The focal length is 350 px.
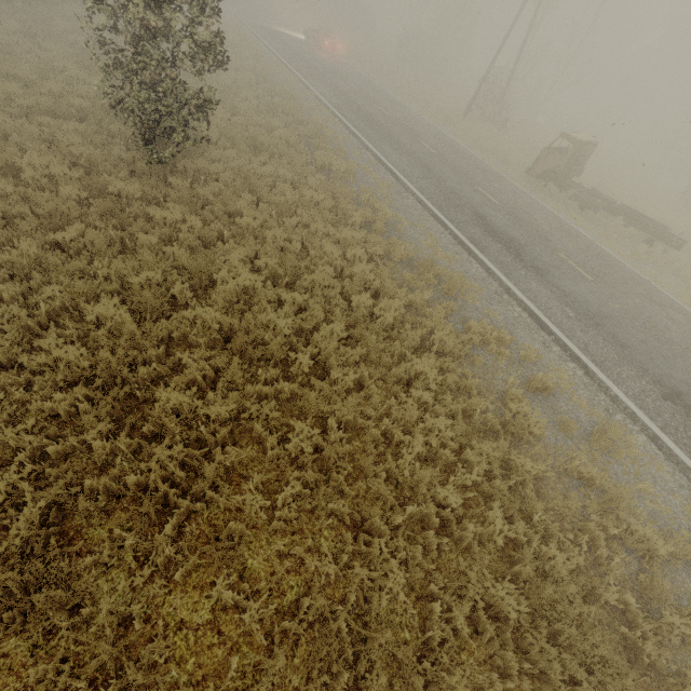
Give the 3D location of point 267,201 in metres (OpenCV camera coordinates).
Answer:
(-2.30, -4.23, 10.15)

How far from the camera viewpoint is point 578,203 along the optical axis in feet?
55.6

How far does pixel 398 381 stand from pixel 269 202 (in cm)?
679

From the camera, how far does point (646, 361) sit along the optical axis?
29.4 feet

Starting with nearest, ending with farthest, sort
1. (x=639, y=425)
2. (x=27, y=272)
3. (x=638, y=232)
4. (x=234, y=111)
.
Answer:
(x=27, y=272)
(x=639, y=425)
(x=234, y=111)
(x=638, y=232)

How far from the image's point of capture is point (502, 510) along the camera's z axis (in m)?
5.07

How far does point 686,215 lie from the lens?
2153cm

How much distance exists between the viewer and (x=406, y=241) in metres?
10.7

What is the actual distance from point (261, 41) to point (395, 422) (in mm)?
33323

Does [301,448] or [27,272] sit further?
[27,272]

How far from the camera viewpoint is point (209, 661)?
3.67 m

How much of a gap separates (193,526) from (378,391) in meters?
3.60

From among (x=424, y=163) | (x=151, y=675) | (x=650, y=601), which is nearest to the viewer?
(x=151, y=675)

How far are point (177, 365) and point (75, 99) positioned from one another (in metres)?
11.0

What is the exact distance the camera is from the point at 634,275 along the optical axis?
12.9m

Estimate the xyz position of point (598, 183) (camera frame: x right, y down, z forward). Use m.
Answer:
(16.25, -10.43, 22.17)

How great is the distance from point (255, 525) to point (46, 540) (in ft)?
7.64

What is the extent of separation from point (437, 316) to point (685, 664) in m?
6.34

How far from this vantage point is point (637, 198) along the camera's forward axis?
2175 centimetres

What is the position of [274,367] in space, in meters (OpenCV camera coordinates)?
(-1.32, 0.41, 6.46)

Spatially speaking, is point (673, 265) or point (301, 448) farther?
point (673, 265)

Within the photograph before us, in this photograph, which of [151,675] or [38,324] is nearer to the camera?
[151,675]

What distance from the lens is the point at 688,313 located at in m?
11.7
